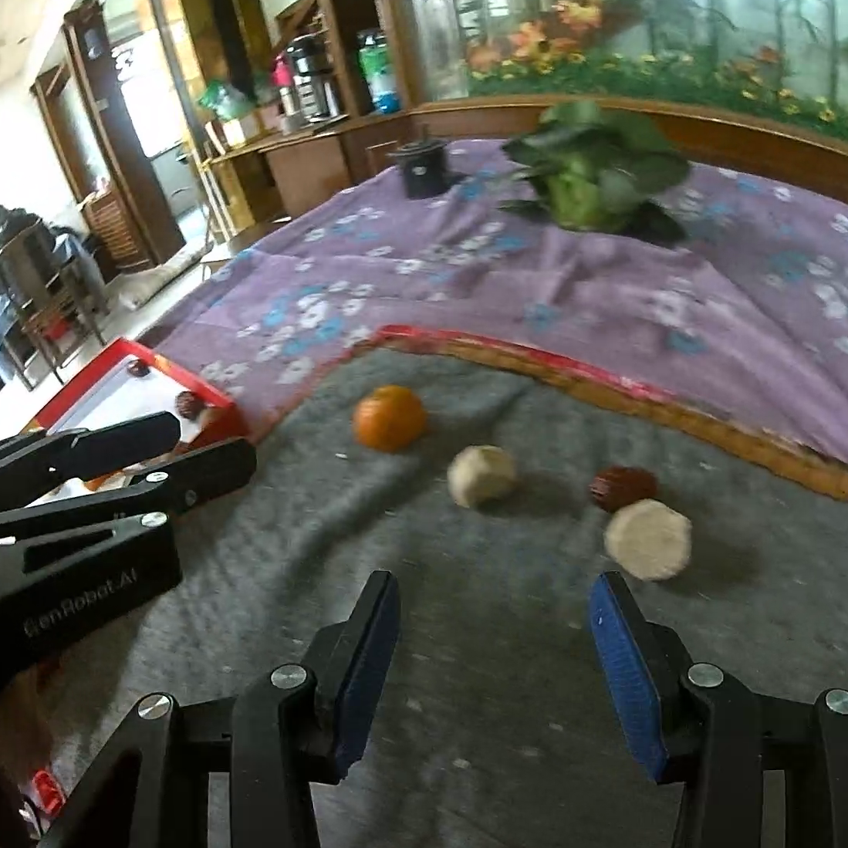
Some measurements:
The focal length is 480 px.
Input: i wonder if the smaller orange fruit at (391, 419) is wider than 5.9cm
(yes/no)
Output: No
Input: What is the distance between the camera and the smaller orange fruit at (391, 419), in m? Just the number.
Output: 0.216
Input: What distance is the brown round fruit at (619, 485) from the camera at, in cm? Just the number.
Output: 18.5
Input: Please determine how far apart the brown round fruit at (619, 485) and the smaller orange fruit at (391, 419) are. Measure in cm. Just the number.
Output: 10.6
